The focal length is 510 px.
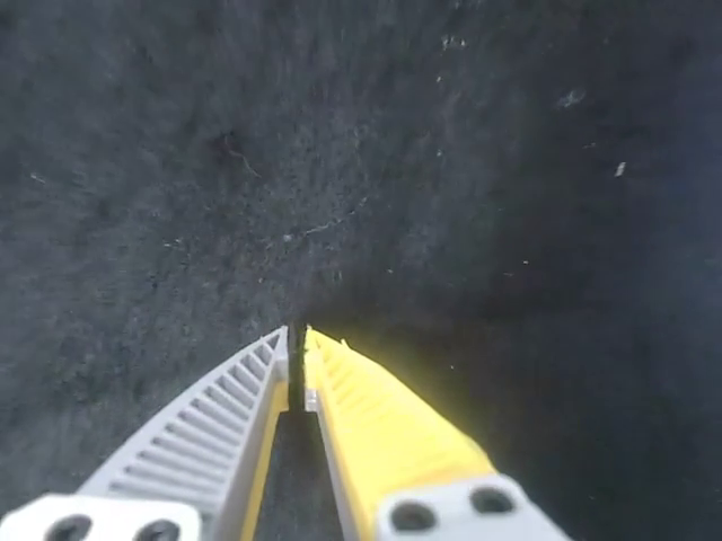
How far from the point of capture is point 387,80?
5.02 inches

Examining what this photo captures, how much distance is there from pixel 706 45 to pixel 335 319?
0.116m

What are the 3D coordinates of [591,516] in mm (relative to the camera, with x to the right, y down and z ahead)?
(66, 68, 138)

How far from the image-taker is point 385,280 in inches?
5.20

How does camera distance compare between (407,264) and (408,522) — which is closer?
(408,522)

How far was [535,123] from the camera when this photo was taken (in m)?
0.129

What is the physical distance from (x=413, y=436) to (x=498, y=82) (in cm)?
8.8

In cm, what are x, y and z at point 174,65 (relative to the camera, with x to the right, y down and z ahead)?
(-4.3, -4.9, 12.7)

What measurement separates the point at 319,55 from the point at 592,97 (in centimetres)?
6.9

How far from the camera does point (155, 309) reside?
5.20 inches

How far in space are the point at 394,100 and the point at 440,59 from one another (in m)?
0.015

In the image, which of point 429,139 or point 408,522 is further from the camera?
point 429,139

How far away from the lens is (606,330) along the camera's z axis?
0.134 m

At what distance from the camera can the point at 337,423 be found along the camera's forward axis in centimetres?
9.5

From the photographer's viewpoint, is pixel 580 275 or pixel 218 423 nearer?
pixel 218 423

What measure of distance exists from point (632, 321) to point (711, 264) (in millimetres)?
25

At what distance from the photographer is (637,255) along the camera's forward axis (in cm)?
13.2

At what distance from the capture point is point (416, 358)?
5.28 inches

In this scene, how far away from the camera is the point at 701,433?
137mm

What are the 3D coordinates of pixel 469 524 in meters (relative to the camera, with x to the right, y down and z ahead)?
(0.017, 0.036, 0.070)

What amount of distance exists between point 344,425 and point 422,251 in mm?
53
